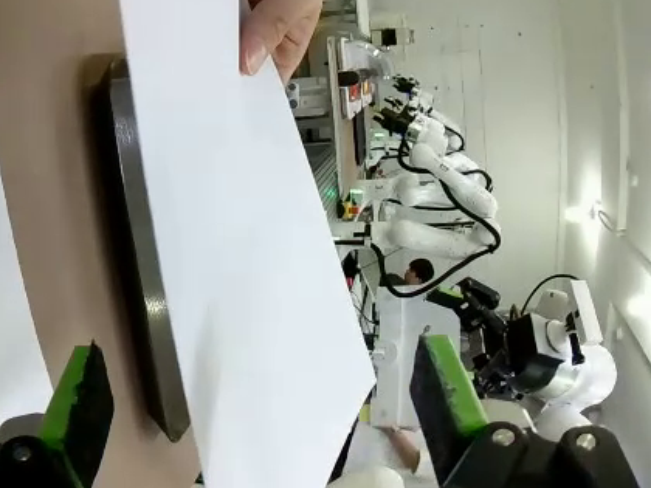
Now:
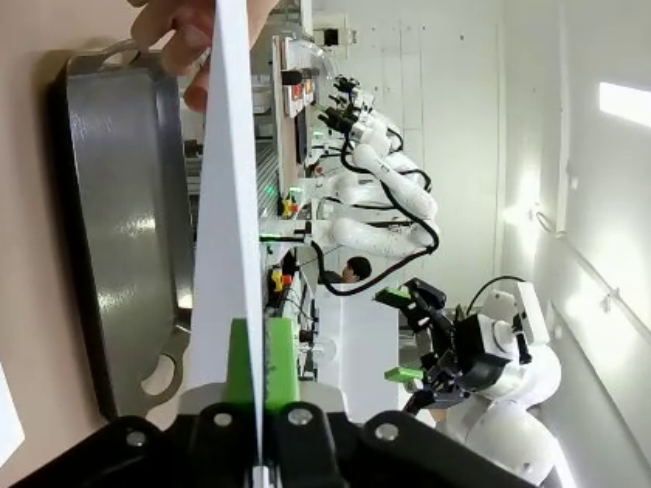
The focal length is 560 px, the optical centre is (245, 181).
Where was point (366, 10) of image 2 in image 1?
[422, 9]
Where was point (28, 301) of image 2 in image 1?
[74, 299]
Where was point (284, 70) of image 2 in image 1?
[340, 71]
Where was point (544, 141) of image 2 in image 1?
[604, 138]
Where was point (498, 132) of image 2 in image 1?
[558, 129]
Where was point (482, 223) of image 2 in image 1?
[545, 223]
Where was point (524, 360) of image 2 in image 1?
[577, 360]
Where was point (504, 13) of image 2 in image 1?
[560, 8]
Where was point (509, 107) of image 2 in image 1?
[568, 104]
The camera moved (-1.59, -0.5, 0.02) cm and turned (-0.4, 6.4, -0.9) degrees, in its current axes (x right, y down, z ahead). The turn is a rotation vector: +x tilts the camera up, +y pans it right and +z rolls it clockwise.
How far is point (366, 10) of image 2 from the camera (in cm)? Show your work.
Match in image 1: (422, 9)
Lens distortion: too large to triangulate
Depth by eye ≈ 438.6 cm
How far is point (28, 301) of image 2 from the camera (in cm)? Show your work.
Match in image 1: (74, 299)
Lens distortion: too large to triangulate
Depth by eye ≈ 42.1 cm
